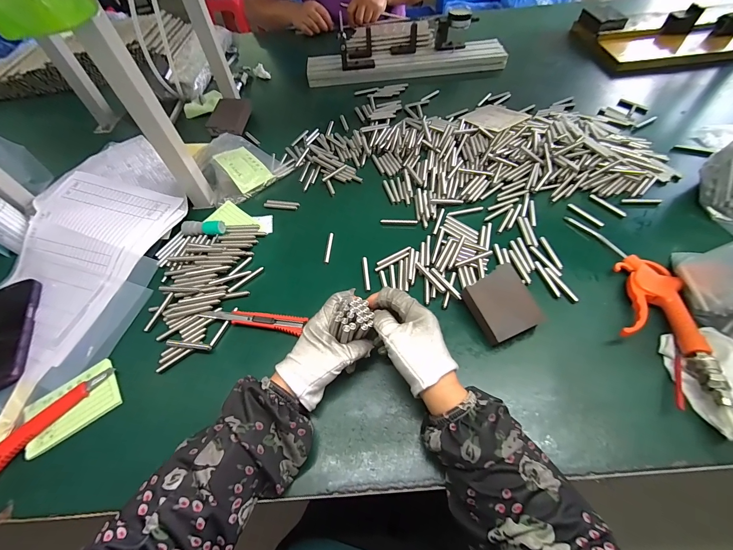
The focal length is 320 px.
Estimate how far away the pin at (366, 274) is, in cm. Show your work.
Endpoints: (363, 256), (367, 291)
True size ≈ 4.9 cm
Apparent size = √((367 - 363)² + (291 - 256)²) = 35 px
Distance = focal length × true size / apparent size = 320 × 4.9 / 35 = 44.8 cm
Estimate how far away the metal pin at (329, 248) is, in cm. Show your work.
Endpoints: (331, 232), (325, 264)
True size ≈ 4.9 cm
Apparent size = √((331 - 325)² + (264 - 232)²) = 33 px
Distance = focal length × true size / apparent size = 320 × 4.9 / 33 = 47.5 cm
